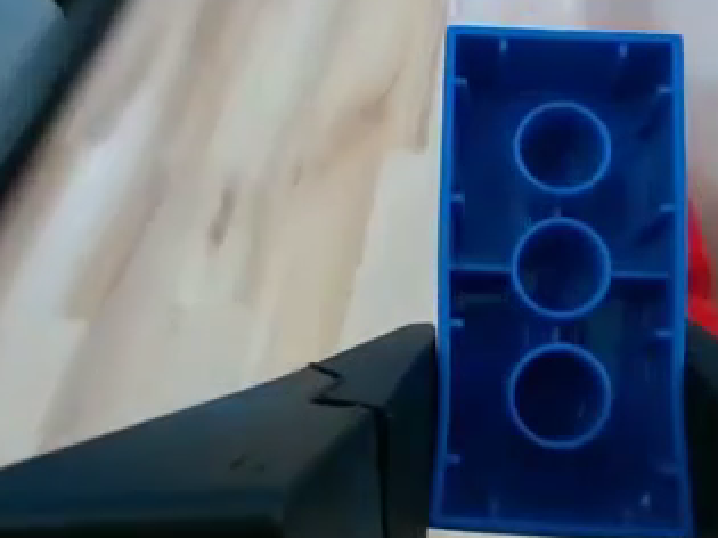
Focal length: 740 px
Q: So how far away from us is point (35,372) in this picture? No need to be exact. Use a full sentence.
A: Relative to the camera, point (35,372) sits at a depth of 0.37m.
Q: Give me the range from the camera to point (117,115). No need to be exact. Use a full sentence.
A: The camera sees point (117,115) at a depth of 0.47m.
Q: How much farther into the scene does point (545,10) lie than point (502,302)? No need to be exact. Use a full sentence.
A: Relative to the camera, point (545,10) is deeper than point (502,302) by 0.29m.
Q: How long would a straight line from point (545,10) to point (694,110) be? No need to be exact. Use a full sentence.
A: The direct distance between point (545,10) and point (694,110) works out to 0.11m.
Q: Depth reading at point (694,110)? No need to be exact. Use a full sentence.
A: The distance from the camera to point (694,110) is 0.31m.
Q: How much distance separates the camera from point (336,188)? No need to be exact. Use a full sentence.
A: Point (336,188) appears at a camera distance of 0.37m.
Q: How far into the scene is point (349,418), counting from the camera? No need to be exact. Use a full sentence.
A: From where the picture was taken, point (349,418) is about 0.07m away.
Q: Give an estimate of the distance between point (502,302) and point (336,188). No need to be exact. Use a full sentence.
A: As the crow flies, point (502,302) to point (336,188) is 0.27m.
